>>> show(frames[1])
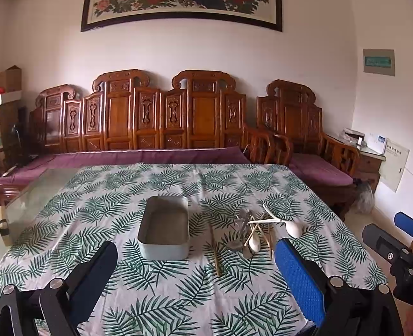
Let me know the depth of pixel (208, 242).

1.6 feet

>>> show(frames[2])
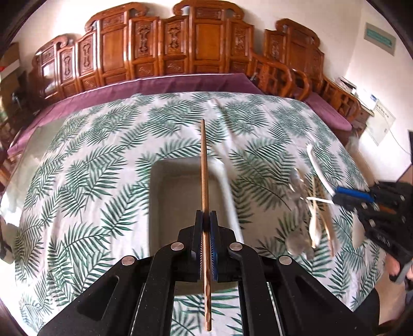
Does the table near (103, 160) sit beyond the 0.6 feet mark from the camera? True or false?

True

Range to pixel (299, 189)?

1.0 feet

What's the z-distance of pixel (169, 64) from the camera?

3.0 feet

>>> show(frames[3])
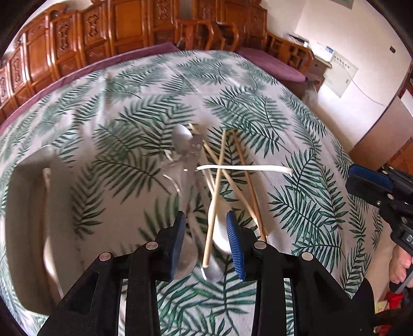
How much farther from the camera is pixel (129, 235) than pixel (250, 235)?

0.2 feet

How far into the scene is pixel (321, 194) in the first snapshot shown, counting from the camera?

3.9 feet

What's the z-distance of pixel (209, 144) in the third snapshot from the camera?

0.7 feet

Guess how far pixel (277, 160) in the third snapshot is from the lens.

0.8 feet

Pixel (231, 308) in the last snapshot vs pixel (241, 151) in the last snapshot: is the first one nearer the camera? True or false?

True

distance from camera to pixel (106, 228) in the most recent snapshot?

0.5 feet

